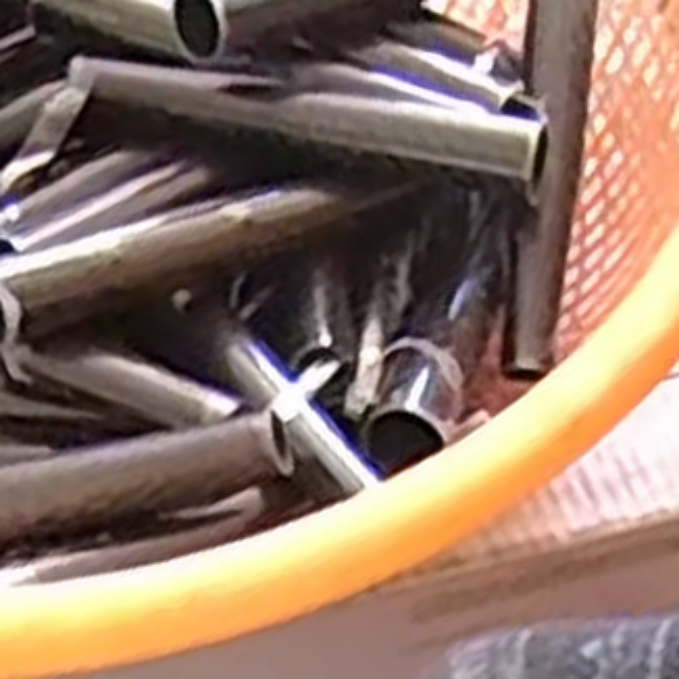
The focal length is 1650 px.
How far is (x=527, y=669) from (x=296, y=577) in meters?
0.128

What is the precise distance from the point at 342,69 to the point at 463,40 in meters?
0.050

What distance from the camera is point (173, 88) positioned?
503 millimetres

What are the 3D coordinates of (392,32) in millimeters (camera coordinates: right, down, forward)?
(17, -100, 538)

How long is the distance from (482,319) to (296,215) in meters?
0.063

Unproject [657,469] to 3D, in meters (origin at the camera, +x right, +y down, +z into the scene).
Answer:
(0.099, 0.041, 0.511)

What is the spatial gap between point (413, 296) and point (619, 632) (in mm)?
273

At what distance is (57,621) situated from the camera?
35.7 centimetres

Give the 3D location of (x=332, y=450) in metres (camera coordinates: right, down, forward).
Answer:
(-0.002, 0.029, 0.438)

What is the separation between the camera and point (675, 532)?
509 mm

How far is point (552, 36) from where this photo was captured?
0.522m

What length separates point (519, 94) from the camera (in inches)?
19.84

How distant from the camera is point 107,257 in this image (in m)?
0.457

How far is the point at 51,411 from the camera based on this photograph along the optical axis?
18.76 inches

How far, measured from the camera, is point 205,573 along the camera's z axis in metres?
0.362

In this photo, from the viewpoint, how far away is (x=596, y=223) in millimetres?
531
